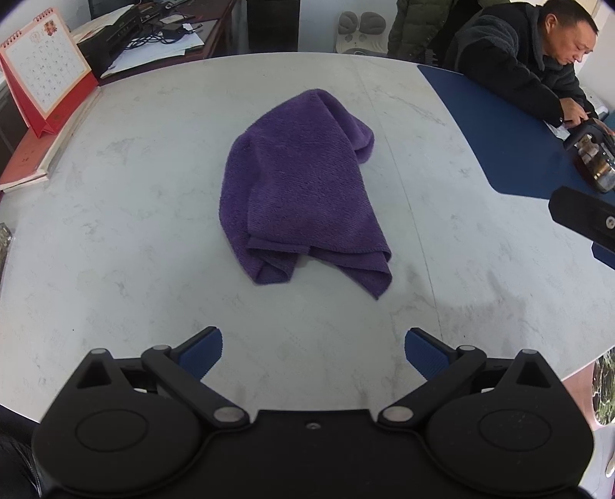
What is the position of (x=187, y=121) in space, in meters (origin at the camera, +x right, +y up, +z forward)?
(-0.196, 0.220, 0.371)

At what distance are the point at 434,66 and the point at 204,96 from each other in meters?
1.05

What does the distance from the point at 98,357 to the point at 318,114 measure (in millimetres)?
276

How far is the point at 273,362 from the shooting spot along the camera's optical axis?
0.25 metres

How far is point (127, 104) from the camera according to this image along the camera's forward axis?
1.294 feet

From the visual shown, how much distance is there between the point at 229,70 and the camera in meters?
0.44

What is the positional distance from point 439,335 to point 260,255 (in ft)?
0.65

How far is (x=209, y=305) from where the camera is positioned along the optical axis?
263mm

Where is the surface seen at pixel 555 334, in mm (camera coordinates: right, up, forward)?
(320, -93, 271)

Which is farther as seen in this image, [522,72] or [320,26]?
[320,26]

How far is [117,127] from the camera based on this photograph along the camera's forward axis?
1.204ft

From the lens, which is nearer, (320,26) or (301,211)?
(301,211)

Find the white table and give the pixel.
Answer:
(135, 184)

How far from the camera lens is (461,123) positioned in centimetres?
41.8

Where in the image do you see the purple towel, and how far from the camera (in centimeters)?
(304,188), 26.2 centimeters

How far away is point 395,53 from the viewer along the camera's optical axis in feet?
3.13

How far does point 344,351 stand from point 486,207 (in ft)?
0.91

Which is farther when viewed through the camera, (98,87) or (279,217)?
(98,87)

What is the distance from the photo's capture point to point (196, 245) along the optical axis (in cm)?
28.7
